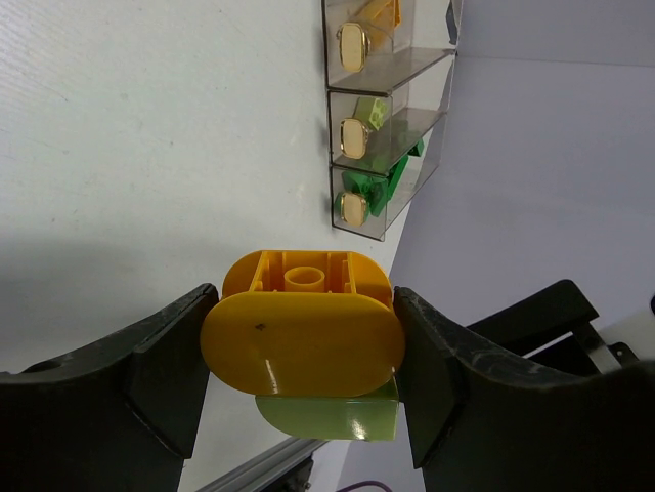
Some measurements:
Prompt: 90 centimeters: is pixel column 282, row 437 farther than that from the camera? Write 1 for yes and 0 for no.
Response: 0

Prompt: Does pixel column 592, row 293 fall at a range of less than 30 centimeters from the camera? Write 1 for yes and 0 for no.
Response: 0

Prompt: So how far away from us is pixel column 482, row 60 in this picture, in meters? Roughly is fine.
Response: approx. 0.77 meters

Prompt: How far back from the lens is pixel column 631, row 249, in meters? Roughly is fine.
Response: approx. 0.63 meters

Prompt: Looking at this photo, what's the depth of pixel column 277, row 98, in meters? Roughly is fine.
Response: approx. 0.33 meters

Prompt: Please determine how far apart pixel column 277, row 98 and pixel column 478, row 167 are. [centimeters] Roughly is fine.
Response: approx. 53 centimeters

